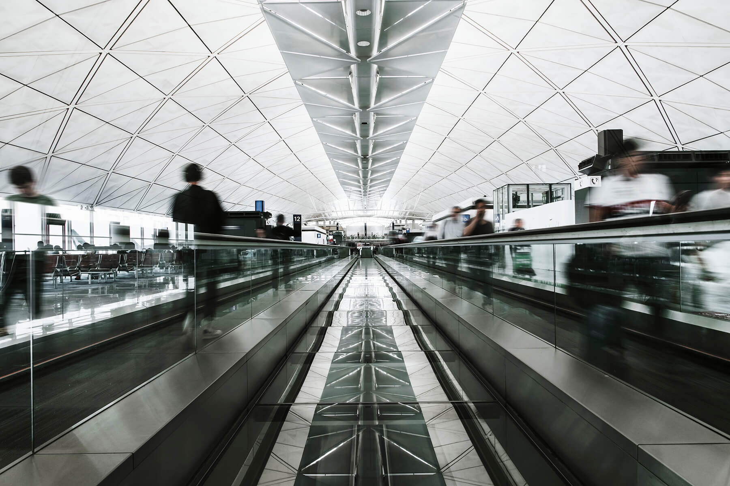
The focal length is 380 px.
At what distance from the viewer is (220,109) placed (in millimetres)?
27672

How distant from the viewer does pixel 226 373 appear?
279 cm

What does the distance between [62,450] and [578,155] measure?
3494 cm

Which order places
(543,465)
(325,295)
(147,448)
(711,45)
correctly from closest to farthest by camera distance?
(147,448), (543,465), (325,295), (711,45)

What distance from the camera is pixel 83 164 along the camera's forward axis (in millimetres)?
26766

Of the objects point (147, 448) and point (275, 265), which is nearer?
point (147, 448)

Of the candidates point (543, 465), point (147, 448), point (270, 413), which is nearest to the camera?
point (147, 448)

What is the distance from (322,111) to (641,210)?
97.7 ft

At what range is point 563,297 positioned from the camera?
3068 mm

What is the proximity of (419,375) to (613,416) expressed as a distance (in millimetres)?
2435

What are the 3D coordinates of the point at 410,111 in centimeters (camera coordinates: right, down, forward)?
(377, -1090, 3106)

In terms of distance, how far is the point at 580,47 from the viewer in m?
19.8

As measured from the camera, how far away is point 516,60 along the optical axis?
2211 cm

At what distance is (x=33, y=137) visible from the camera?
2212 centimetres

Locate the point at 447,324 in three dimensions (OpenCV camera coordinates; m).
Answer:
(1.26, 1.25, 5.74)

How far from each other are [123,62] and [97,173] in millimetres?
12887

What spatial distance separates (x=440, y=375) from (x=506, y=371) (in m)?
1.09

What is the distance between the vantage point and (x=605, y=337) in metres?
2.53

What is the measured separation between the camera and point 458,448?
272 centimetres

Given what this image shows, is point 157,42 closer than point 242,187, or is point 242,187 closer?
point 157,42

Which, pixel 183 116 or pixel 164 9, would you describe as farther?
pixel 183 116

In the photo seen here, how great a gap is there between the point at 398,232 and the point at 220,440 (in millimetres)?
57722

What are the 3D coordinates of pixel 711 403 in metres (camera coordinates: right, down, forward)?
(1.72, 0.80, 1.87)
